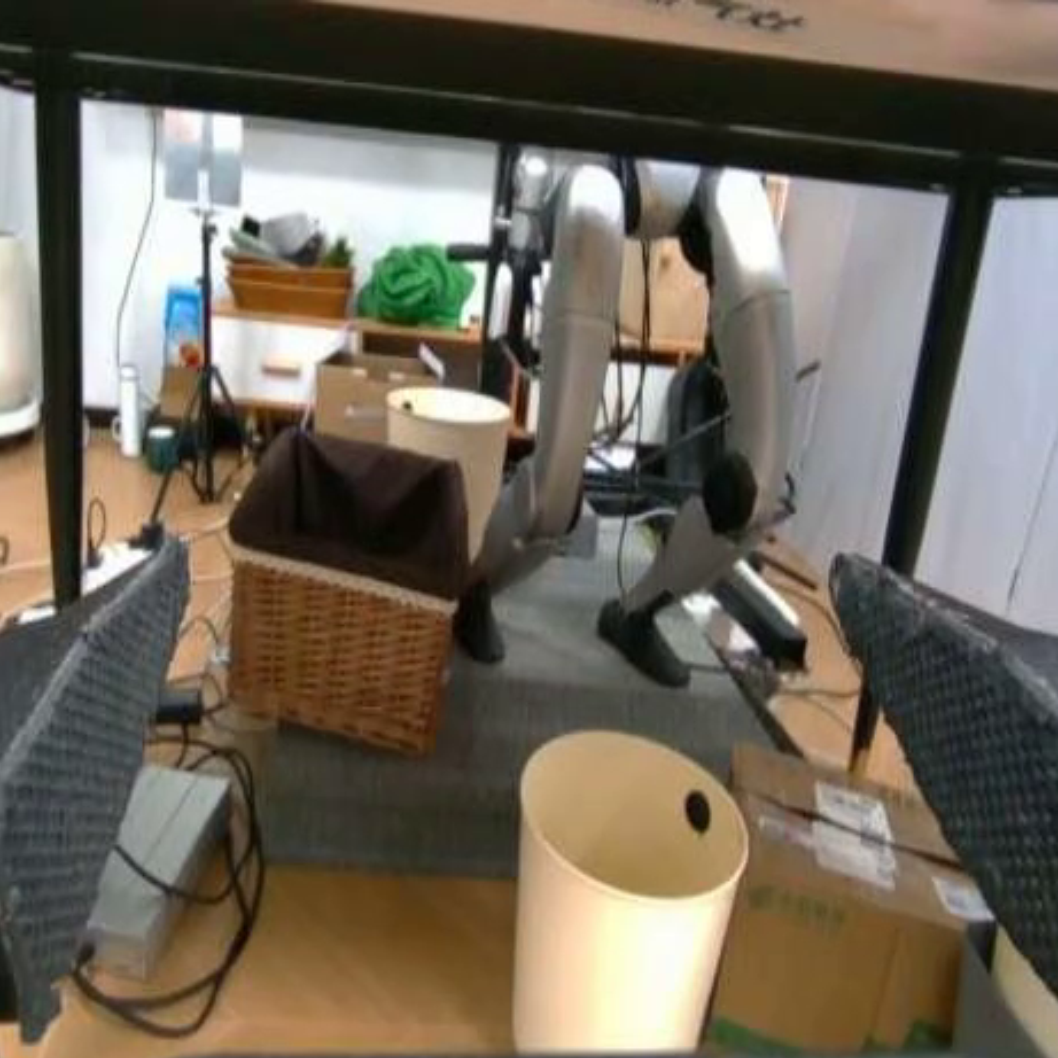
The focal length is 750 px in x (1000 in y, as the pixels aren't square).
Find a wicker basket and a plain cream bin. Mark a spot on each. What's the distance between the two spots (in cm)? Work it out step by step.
Wicker basket: pixel (340, 652), depth ≈ 102.2 cm
Plain cream bin: pixel (636, 930), depth ≈ 66.3 cm
Gap across the image ≈ 34.3 cm
Depth gap = 102.2 - 66.3 = 35.9 cm
Straight-line distance = √(gap across the image² + depth gap²) = √(34.3² + 35.9²) = 49.7 cm
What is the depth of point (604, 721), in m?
1.175
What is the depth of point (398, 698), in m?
1.037
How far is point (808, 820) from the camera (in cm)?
84.9
